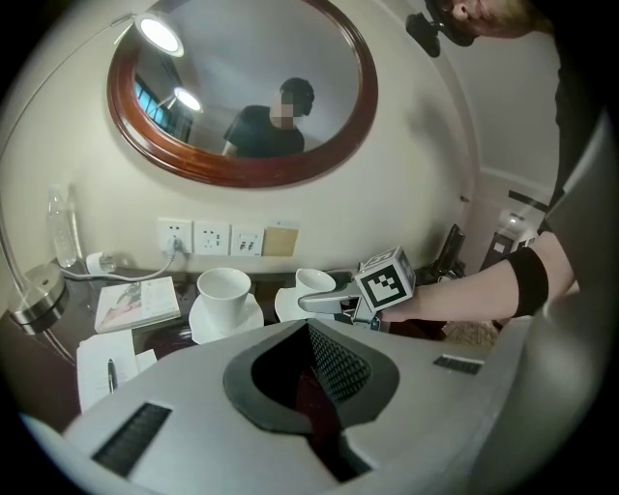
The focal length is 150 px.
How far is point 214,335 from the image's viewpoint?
0.668ft

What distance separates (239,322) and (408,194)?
0.884m

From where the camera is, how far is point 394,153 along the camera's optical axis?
501 millimetres

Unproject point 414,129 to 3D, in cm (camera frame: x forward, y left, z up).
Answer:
(49.5, -52.6, 56.3)

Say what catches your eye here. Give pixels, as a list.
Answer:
- oval mirror [243, 98]

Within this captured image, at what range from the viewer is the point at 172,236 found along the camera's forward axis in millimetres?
290

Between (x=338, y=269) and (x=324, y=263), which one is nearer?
(x=324, y=263)

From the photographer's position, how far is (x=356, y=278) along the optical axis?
20.2cm

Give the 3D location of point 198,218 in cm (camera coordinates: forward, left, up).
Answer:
(31.3, 26.4, 6.5)

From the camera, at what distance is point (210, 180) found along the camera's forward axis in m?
0.276

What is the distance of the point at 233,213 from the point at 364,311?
0.362 metres

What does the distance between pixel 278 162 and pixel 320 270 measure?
0.405 m

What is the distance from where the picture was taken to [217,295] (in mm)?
230

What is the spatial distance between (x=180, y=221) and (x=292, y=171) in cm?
30.8

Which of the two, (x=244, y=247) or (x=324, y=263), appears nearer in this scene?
(x=244, y=247)

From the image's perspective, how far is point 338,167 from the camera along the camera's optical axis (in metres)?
0.427

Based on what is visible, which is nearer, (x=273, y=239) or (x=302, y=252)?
(x=273, y=239)

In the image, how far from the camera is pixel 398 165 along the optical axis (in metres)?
0.541
